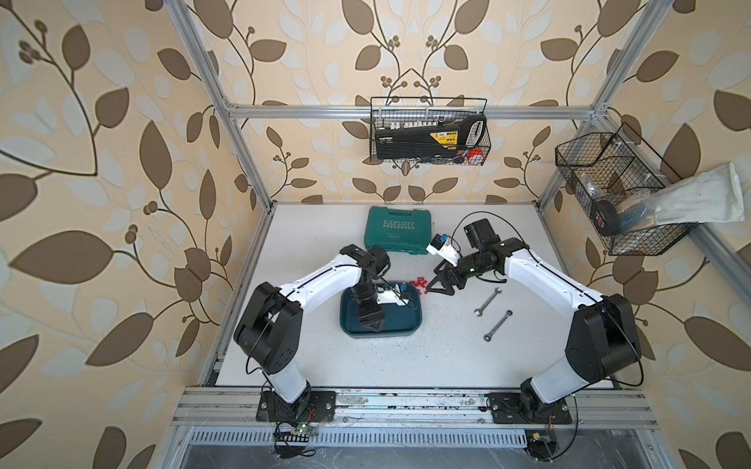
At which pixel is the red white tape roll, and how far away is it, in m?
(475, 155), 0.875 m
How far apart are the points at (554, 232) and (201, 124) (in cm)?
133.2
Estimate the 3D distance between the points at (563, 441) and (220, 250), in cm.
110.5
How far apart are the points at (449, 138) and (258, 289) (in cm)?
65.2
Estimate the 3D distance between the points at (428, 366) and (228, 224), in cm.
80.4
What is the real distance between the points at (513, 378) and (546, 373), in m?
0.224
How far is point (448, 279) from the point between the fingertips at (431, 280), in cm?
9.6
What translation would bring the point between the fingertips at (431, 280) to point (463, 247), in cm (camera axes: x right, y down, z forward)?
7.1, -10.0, -8.2
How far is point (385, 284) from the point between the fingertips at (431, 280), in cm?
15.1
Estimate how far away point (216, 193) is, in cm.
92.2
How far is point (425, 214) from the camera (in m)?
1.142
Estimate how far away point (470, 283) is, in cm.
75.7
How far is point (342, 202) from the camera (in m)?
1.267
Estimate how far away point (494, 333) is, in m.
0.880
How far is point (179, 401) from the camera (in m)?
0.767
